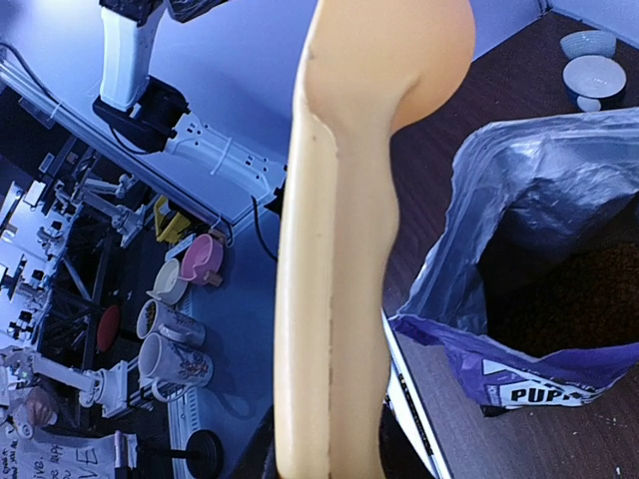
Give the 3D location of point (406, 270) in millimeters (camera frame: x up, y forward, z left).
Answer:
(-52, 510, -126)

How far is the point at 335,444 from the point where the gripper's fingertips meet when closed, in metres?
0.038

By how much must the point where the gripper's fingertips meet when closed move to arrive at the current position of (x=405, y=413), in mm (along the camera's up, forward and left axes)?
(-181, 311, -107)

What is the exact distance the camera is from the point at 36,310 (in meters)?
2.216

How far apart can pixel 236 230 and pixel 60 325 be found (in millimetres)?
2732

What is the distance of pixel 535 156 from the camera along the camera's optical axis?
157 millimetres

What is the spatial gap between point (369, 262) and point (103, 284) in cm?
388.8

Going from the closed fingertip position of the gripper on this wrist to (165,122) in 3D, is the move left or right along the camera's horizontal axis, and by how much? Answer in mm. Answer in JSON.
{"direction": "left", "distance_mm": 232}

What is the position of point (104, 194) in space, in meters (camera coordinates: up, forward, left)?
(0.166, 1.110, 0.849)

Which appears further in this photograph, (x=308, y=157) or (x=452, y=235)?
(x=452, y=235)

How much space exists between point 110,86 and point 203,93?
279 mm

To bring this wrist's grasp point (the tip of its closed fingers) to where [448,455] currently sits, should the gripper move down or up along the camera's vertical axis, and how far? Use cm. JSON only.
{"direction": "down", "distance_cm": 21.7}

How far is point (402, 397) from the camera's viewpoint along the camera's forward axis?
0.417 metres

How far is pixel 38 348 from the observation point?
80.82 inches

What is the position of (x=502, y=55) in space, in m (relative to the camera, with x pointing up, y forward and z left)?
(0.392, 0.589, -0.384)

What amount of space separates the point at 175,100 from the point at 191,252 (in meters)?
0.465

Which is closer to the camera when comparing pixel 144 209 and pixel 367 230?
pixel 367 230

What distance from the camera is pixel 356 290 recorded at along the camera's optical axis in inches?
2.61

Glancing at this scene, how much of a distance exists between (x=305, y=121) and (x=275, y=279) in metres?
0.620

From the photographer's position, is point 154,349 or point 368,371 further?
point 154,349

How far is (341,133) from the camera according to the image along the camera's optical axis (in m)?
0.070

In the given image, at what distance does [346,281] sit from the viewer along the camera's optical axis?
0.066 metres

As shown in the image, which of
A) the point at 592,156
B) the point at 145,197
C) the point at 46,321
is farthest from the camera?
the point at 46,321

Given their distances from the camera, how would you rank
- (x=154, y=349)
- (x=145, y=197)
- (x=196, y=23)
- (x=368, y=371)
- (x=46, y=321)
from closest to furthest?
(x=368, y=371) → (x=196, y=23) → (x=154, y=349) → (x=145, y=197) → (x=46, y=321)

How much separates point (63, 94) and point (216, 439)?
0.753 metres

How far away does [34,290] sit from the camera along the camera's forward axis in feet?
7.525

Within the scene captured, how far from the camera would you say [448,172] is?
1.789 ft
